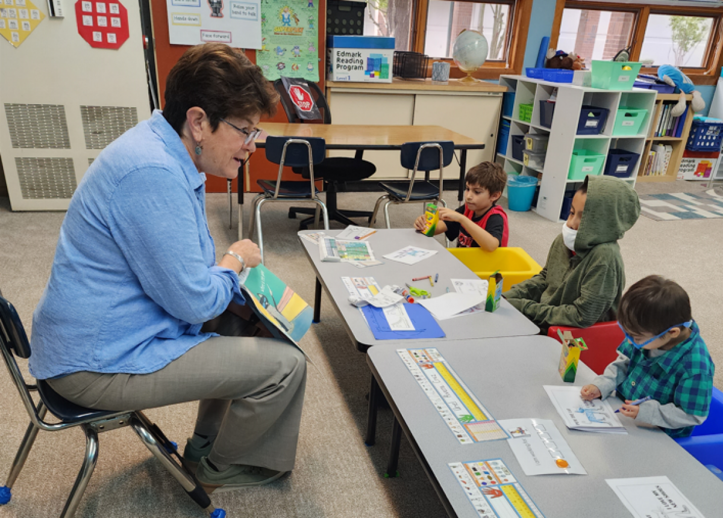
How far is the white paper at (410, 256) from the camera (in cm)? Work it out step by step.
Opposite edges: (382, 256), (437, 251)
True size ~ 22.9 cm
Size in pixels = sqrt((437 - 382)**2 + (256 - 251)**2) = 55 px
Focal length ~ 560 px
Distance from the camera = focal length * true size / size in pixels = 560 * 22.9 / 55 = 233.2 cm
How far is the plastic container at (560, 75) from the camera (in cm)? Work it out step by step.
Opposite edges: (542, 73), (573, 77)
True size ~ 26.0 cm
Size in pixels = sqrt((573 - 542)**2 + (77 - 73)**2) = 31 px
Distance from the camera = focal length * true size / size in pixels = 560 * 26.0 / 31 = 469.7 cm
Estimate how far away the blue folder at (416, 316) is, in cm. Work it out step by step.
Opposite edges: (359, 308), (444, 336)
True size ~ 28.2 cm
Size in pixels = sqrt((444 - 359)**2 + (336 - 308)**2) = 89 px
Distance from the camera = focal length * true size / size in pixels = 560 * 28.2 / 89 = 177.4 cm
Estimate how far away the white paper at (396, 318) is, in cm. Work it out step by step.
Opposite edges: (393, 304), (405, 330)
True size ~ 9.2 cm
Size in pixels = sqrt((405 - 393)**2 + (330 - 304)**2) = 29 px
Distance from the camera = focal length * true size / size in pixels = 560 * 9.2 / 29 = 177.7 cm
